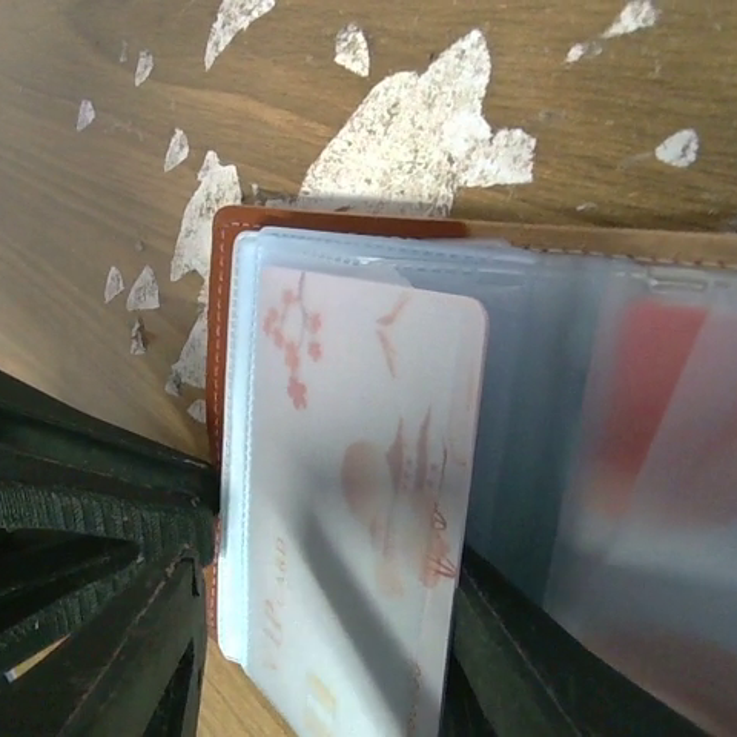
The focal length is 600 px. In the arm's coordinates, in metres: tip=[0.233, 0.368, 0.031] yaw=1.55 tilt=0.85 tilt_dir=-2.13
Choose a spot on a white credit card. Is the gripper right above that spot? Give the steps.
White credit card: pixel (364, 369)
Where the gripper would land: (331, 571)
Error right in the image ~ 0.008 m
Error up in the image ~ 0.033 m
Image right, in the arm's axes = (cos(yaw), sin(yaw)) = (cos(1.55), sin(1.55)) = (0.021, 1.000)
Image up, in the arm's axes = (-sin(yaw), cos(yaw)) = (-1.000, 0.021)
Move = error right * image right + error up * image up = 0.008 * (0.021, 1.000) + 0.033 * (-1.000, 0.021) = (-0.033, 0.009) m
Goal = tip + move = (0.233, 0.368) + (-0.033, 0.009) = (0.200, 0.377) m
Distance to move = sqrt((-0.033)**2 + 0.009**2) = 0.034 m
Lined up (within 0.02 m)? 0.034 >= 0.02, so no
